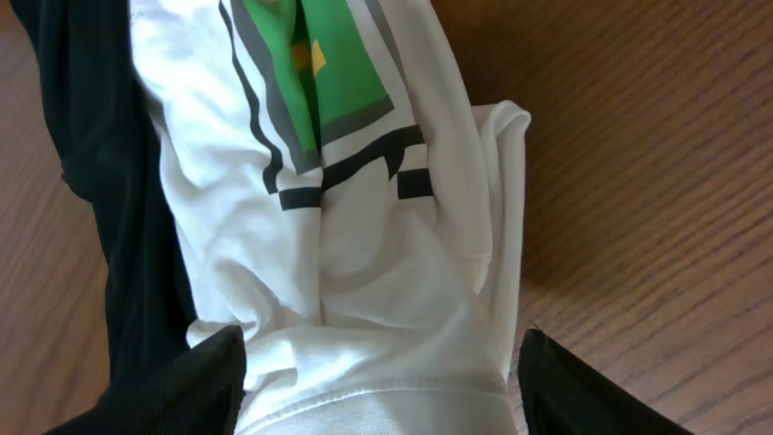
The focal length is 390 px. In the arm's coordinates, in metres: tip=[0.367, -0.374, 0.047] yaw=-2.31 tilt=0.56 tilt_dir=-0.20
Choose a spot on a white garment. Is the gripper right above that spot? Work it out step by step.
White garment: pixel (364, 284)
Spot straight below the gripper: (398, 343)
Gap right in the image ≈ -0.013 m
Gap up in the image ≈ 0.015 m
Image right, in the arm's axes = (cos(yaw), sin(yaw)) = (cos(-2.31), sin(-2.31)) = (-0.674, -0.739)
Image up, in the arm's axes = (-sin(yaw), cos(yaw)) = (0.739, -0.674)
Move = gap right × image right + gap up × image up = -0.013 × (-0.674, -0.739) + 0.015 × (0.739, -0.674) = (0.020, -0.001) m
New position = tip + move = (0.367, -0.374) + (0.020, -0.001) = (0.387, -0.375) m
Length of the move = √(0.020² + (-0.001)²) = 0.02002 m
Lined up (within 0.02 m)? 0.02002 ≥ 0.02, so no
